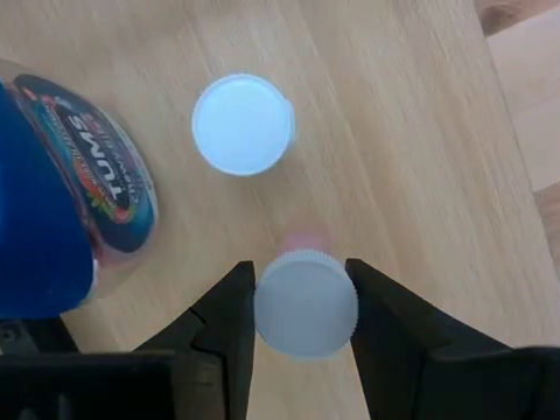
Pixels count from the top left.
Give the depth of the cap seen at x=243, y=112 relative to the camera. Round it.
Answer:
Along the camera's viewing axis, the cap seen at x=243, y=112 is 10 cm out.
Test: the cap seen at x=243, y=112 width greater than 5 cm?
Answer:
No.
